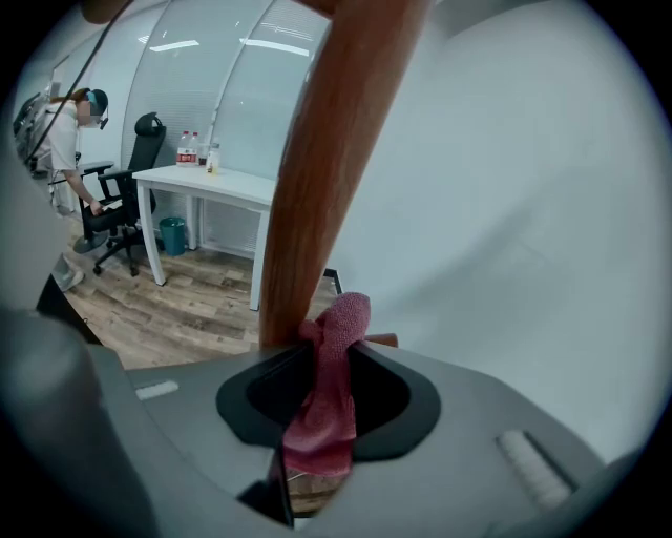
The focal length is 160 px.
The depth of the white table located at <226, 188> is 22.9 inches.
The z-distance from the camera to the spot at <445, 216> is 23.4 inches.
In the comparison between the spot at <454, 225> and the spot at <186, 284>, the closer to the camera is the spot at <454, 225>.
The spot at <280, 123> sits deeper in the scene than the spot at <432, 271>, by 9.4 inches.
Looking through the camera, the spot at <341, 252> is about 57.4 inches away.
The estimated depth of the spot at <190, 207> from the camera is 39.8 inches.
